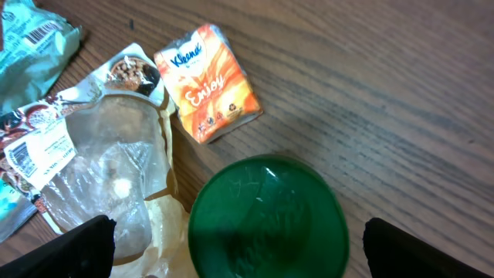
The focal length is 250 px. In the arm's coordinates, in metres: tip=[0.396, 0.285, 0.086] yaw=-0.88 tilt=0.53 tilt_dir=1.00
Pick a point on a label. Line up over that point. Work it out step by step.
Label: pixel (40, 154)
Where the gripper would land: (247, 224)
Offset right in the picture ≈ -0.150 m
Offset up in the picture ≈ 0.028 m
Picture right, in the arm's axes = (cos(yaw), sin(yaw)) = (cos(-0.88), sin(-0.88)) = (0.637, -0.771)
Picture up, in the arm's axes = (-sin(yaw), cos(yaw)) = (0.771, 0.637)
Move = offset right * picture right + offset up * picture up = -0.150 * (0.637, -0.771) + 0.028 * (0.771, 0.637) = (-0.074, 0.133) m
Target = tip + move = (0.396, 0.285) + (-0.074, 0.133) = (0.322, 0.418) m
Distance to move = sqrt((-0.074)^2 + 0.133^2) = 0.152 m
Lined up to begin with (within 0.02 m)? 0.152 >= 0.02, so no
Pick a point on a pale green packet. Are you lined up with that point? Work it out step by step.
Pale green packet: pixel (42, 38)
Where the gripper would land: (247, 224)
Offset right in the picture ≈ -0.182 m
Offset up in the picture ≈ 0.123 m
Picture right, in the arm's axes = (cos(yaw), sin(yaw)) = (cos(-0.88), sin(-0.88)) = (0.637, -0.771)
Picture up, in the arm's axes = (-sin(yaw), cos(yaw)) = (0.771, 0.637)
Move = offset right * picture right + offset up * picture up = -0.182 * (0.637, -0.771) + 0.123 * (0.771, 0.637) = (-0.021, 0.219) m
Target = tip + move = (0.396, 0.285) + (-0.021, 0.219) = (0.375, 0.504) m
Distance to move = sqrt((-0.021)^2 + 0.219^2) = 0.220 m
Lined up (within 0.02 m)? 0.220 >= 0.02, so no
